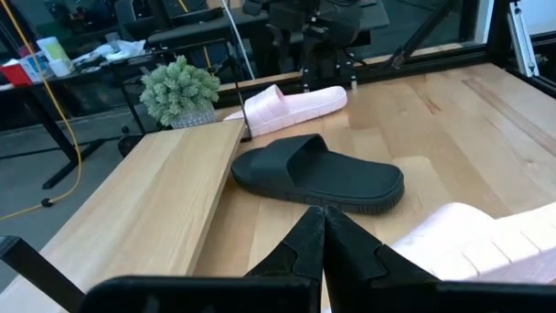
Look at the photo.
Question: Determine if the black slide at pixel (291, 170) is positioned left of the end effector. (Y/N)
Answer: Y

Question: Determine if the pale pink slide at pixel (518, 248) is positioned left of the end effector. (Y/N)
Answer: N

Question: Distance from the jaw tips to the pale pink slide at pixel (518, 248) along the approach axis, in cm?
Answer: Approx. 6.0cm.

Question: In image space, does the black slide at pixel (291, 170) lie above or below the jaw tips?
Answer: In the frame, the black slide at pixel (291, 170) is above the jaw tips.

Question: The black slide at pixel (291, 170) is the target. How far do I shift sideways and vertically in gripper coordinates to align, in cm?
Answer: Move the gripper 1.6cm to the left and 7.4cm down.

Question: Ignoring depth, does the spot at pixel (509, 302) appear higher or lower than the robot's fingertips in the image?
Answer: In the image, the spot at pixel (509, 302) appears lower than the robot's fingertips.

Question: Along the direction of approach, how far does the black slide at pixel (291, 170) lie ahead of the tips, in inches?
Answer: Still 9.8in.

